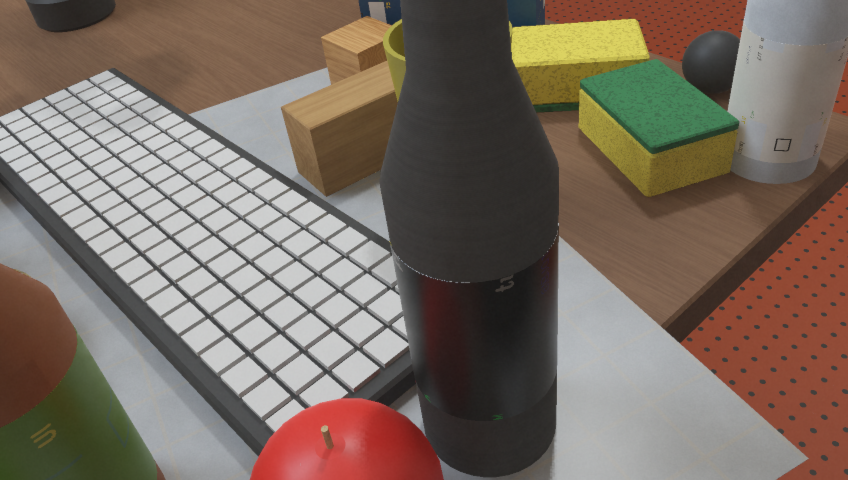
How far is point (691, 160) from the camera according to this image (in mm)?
436

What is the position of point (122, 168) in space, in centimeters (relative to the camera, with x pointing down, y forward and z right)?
(-4.8, 50.6, -20.4)

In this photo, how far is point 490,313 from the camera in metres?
0.251

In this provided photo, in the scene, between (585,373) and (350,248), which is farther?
(350,248)

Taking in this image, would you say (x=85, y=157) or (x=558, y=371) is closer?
(x=558, y=371)

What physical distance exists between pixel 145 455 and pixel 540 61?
34.8cm

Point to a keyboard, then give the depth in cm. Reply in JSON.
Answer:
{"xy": [211, 253], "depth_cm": 42.4}

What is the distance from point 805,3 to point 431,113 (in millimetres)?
261

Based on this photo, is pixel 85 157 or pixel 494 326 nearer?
pixel 494 326

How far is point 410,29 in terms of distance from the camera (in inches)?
8.19

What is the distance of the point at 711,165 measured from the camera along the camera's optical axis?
444mm

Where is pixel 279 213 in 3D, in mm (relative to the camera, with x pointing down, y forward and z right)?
(-16, 445, -86)

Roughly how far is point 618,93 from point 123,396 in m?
0.334

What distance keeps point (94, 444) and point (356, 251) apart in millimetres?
176

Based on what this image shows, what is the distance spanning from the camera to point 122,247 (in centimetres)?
43.7

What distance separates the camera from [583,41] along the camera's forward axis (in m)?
0.521

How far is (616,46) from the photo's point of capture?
51.1 cm

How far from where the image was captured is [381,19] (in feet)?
1.909
